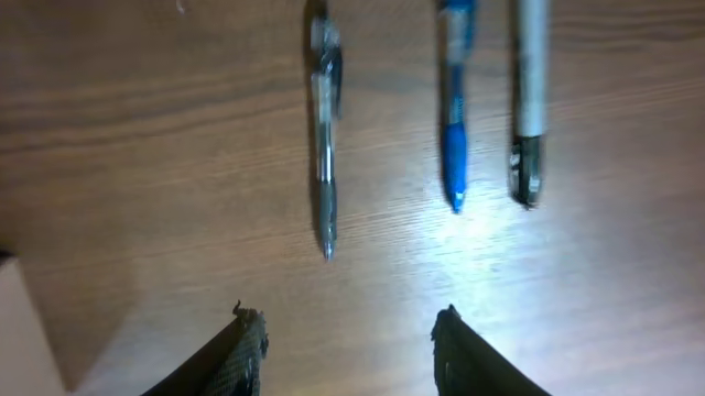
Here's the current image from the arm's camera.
Q1. Work out how much the end effector should move sideways and vertically to point at the blue pen located at (x=454, y=150).
A) right by 2.3 in, up by 0.5 in
B) left by 2.3 in, up by 0.5 in
A1. A

Q2. Report the distance the blue pen located at (x=454, y=150) lies ahead of the fingertips along the gripper's heading.
A) 3.0 in
B) 4.7 in
A2. B

